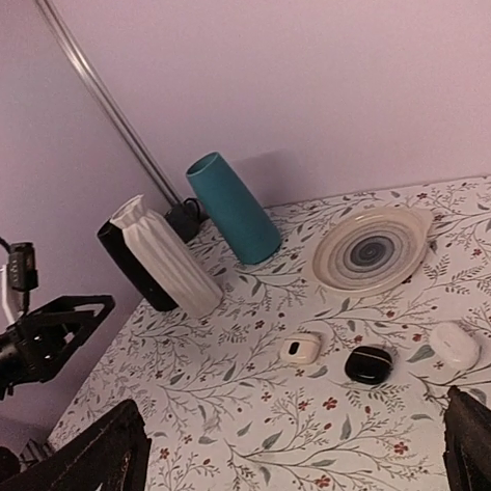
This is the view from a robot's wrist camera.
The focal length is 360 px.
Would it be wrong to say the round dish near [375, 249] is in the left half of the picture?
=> yes
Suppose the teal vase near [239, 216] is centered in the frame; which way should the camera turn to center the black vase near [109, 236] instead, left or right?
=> left
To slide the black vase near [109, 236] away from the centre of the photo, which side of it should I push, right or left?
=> right
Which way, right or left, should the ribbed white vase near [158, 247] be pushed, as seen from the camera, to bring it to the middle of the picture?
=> right
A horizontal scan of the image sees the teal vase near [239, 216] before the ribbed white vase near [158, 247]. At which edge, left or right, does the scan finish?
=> left
